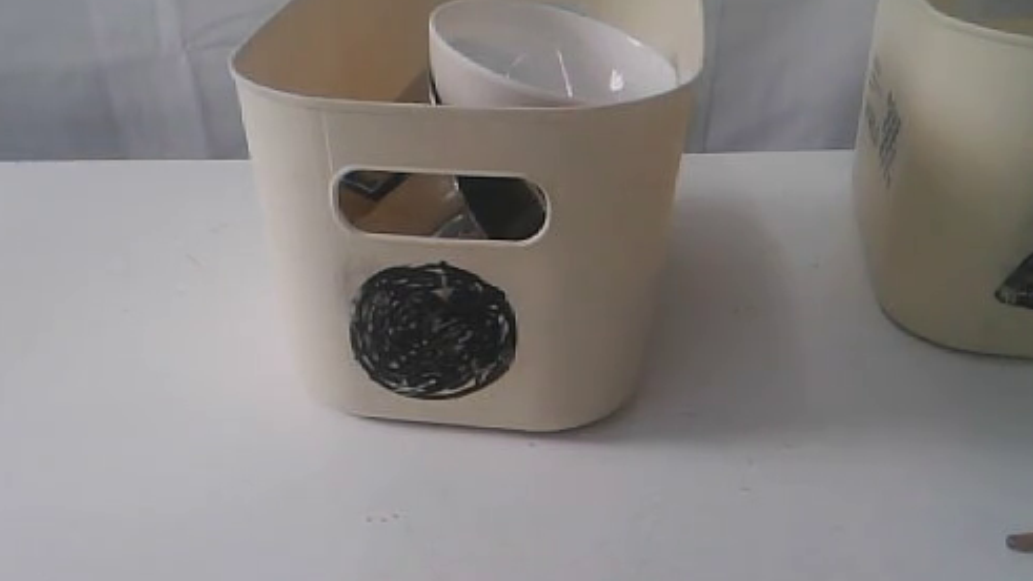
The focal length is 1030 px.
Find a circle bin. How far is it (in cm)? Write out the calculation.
Pixel: (592, 283)
Edges: (264, 199), (672, 199)
Apparent size = 672 - 264 = 408 px
Real size ~ 15.3 cm
Distance = focal length * real size / apparent size = 1030 * 15.3 / 408 = 38.6 cm
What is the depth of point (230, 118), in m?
0.750
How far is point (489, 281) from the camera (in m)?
0.386
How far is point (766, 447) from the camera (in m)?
0.430
